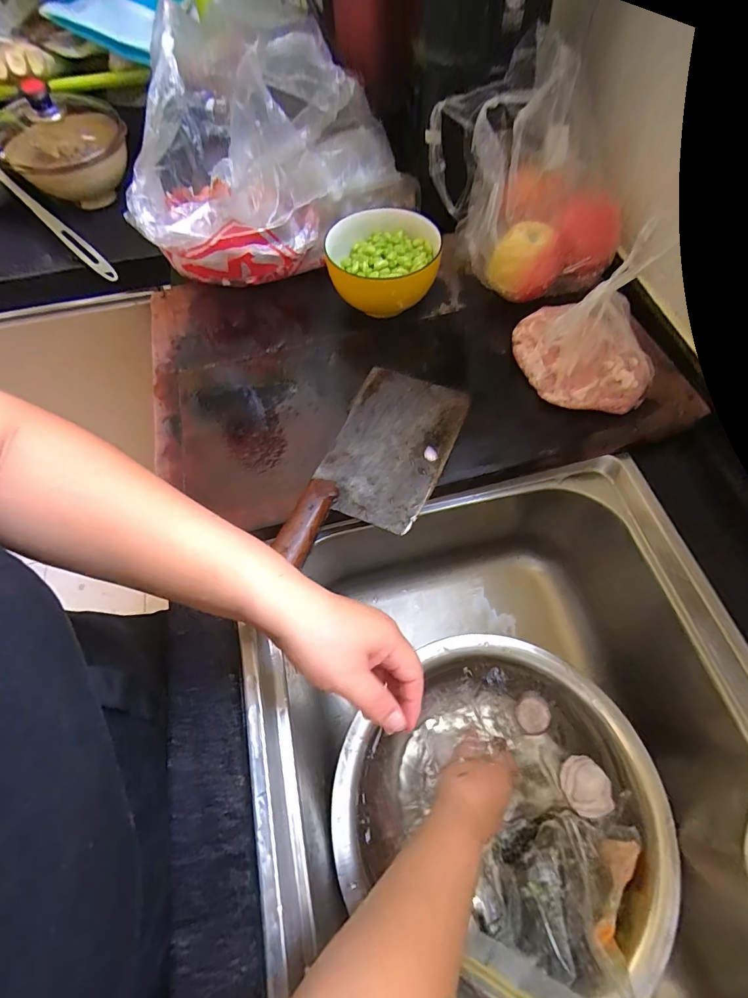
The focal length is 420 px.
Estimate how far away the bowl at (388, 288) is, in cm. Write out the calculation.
Edges: (324, 261), (440, 261)
Physical span ~ 14.0 cm
Span in the image = 440 - 324 = 116 px
Depth = focal length * physical span / span in the image = 420 * 14.0 / 116 = 50.7 cm
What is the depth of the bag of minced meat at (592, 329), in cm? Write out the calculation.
Edges: (514, 359), (677, 228)
Physical span ~ 21.1 cm
Span in the image = sqrt((677 - 514)**2 + (359 - 228)**2) = 209 px
Depth = focal length * physical span / span in the image = 420 * 21.1 / 209 = 42.4 cm
